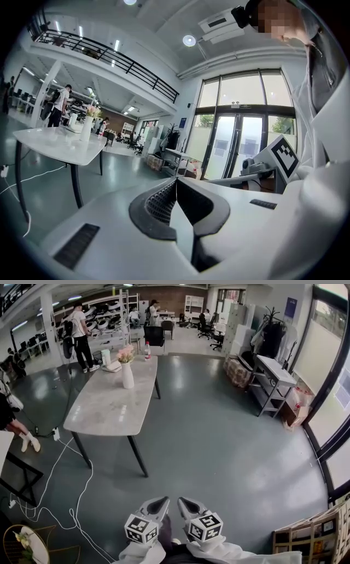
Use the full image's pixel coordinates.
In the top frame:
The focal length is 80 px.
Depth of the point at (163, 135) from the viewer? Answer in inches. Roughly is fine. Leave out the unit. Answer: 161
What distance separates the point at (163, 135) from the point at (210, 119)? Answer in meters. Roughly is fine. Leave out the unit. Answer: 2.31
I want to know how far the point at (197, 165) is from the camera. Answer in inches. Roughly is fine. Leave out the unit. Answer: 104
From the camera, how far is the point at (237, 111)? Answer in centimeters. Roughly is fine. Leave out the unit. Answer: 234
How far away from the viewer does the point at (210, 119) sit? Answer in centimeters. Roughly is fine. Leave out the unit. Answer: 313
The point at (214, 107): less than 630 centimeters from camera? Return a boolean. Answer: True
